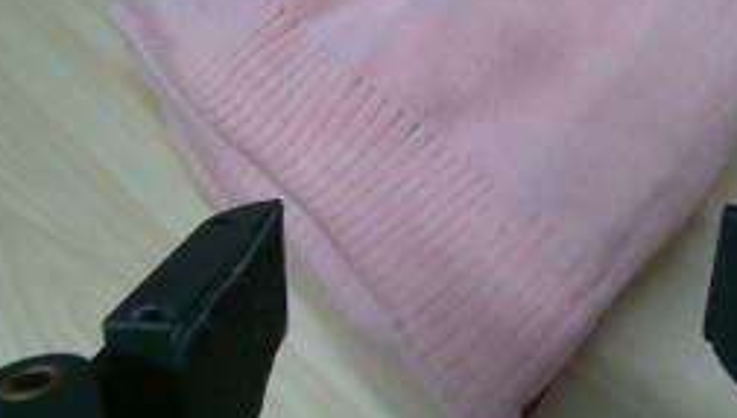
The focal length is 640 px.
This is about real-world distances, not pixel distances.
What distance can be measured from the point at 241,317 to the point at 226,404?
0.40 inches

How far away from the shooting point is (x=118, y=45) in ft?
0.853

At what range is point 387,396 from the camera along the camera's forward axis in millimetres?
165

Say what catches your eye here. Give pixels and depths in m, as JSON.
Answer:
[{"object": "beanie", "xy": [504, 118], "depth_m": 0.167}]

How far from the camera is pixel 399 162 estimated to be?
0.568 ft

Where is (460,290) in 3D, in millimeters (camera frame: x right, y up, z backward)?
(22, -19, -146)

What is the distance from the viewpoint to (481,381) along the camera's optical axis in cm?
13.6

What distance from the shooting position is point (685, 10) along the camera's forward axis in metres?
0.148

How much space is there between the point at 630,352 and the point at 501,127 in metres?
0.065

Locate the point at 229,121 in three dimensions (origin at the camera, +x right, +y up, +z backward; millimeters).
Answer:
(-40, 26, -191)

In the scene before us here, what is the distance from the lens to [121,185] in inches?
8.95

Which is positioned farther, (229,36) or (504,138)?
(229,36)

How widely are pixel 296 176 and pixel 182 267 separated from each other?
0.103m

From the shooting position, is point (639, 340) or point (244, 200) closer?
point (639, 340)

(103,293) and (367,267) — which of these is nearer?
(367,267)

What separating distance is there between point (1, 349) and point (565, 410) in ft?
0.572

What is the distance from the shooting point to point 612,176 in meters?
0.137

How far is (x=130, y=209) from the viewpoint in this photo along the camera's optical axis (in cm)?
22.1
